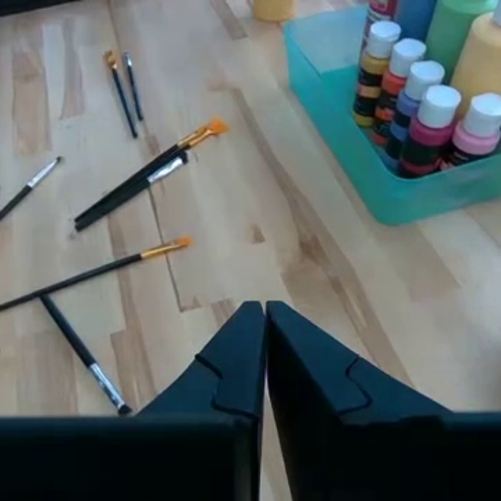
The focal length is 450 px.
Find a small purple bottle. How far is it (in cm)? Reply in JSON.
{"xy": [425, 71], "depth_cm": 35.9}
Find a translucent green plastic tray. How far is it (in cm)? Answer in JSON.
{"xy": [323, 36], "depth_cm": 49.2}
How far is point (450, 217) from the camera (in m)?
0.396
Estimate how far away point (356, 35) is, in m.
0.505
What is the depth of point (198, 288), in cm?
36.9
